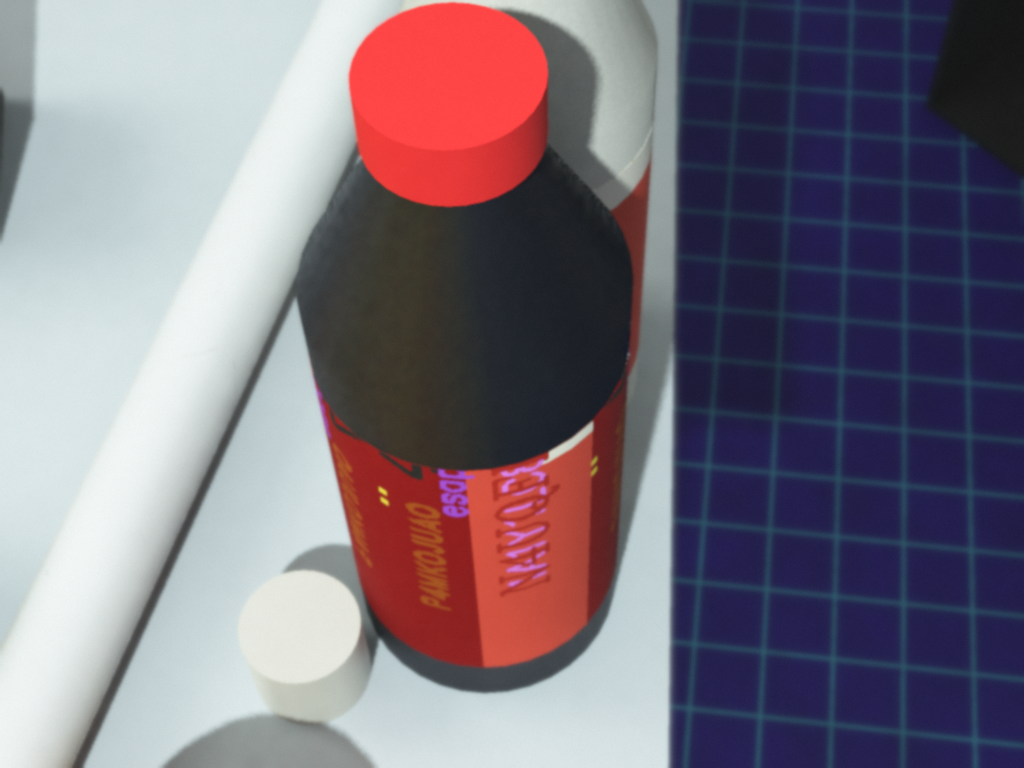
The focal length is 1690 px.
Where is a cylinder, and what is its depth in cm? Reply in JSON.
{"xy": [305, 647], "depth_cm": 36.1}
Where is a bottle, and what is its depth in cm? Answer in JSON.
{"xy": [470, 356], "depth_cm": 27.5}
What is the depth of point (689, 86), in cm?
172.5
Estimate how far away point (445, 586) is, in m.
0.335
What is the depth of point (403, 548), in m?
0.328
